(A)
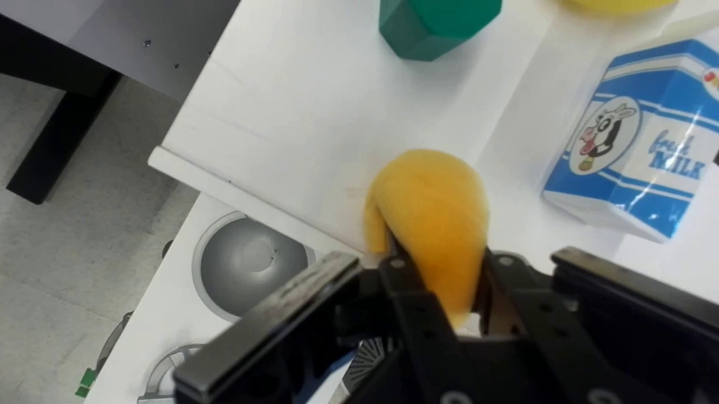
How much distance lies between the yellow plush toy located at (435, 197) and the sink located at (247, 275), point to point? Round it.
Roughly 50 cm.
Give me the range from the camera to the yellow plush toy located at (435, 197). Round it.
About 15 cm.
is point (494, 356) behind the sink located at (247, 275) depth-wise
No.
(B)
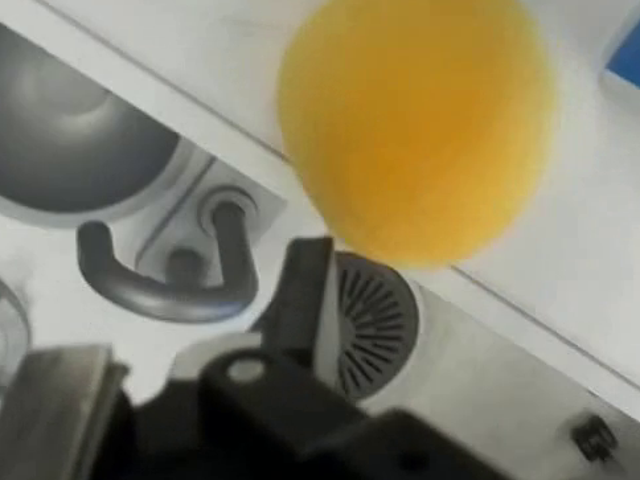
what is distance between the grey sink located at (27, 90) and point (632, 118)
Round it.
Best guess: 48 cm.
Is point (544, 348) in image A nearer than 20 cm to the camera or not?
Yes.
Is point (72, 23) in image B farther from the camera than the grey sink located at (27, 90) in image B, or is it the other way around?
My answer is the grey sink located at (27, 90) in image B.
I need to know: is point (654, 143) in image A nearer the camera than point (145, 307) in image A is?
Yes.
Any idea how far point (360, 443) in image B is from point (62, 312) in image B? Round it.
Roughly 62 cm.
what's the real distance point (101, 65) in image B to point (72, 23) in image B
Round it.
Just about 1 cm.
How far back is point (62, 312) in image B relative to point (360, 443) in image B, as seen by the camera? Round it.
About 59 cm further away.
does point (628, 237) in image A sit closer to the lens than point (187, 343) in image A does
Yes.
